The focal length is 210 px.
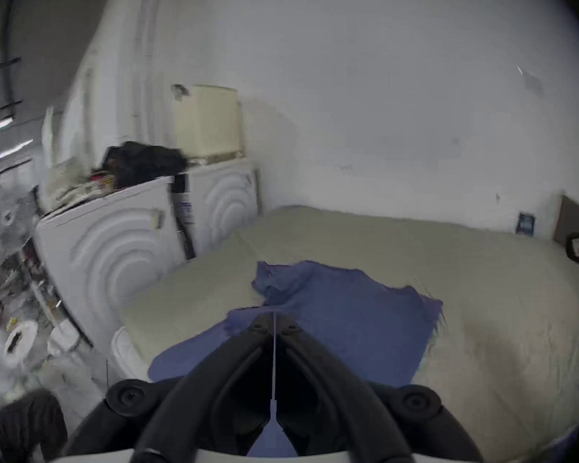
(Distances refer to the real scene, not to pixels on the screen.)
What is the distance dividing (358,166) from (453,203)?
0.63 metres

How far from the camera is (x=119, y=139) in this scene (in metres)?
1.09

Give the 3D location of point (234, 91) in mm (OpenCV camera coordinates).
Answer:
(-356, -946, 1139)

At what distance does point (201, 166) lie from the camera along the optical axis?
938 mm

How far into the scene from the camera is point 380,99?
911mm

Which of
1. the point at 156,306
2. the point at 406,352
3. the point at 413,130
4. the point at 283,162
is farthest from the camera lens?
the point at 283,162

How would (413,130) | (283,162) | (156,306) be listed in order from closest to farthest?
1. (156,306)
2. (413,130)
3. (283,162)

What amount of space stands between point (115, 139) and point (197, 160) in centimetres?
81.2

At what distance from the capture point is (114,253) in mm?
543

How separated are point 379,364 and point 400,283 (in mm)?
284

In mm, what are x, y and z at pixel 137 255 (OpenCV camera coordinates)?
(-574, 93, 634)

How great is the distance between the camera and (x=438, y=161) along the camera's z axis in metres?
0.91

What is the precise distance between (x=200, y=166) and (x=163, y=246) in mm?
471

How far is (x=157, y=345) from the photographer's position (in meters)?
0.39

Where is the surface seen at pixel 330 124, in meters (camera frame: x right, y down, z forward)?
(0.249, -0.626, 1.094)

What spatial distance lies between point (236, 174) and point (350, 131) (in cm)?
70.8

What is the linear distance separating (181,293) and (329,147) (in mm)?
1081

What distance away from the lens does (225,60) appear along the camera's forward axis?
1.14m

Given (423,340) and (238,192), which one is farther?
(238,192)

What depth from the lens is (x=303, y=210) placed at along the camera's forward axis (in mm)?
1234

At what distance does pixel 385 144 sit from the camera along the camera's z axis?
100.9cm

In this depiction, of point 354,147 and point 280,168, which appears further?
point 280,168

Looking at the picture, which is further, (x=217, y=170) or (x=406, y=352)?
(x=217, y=170)
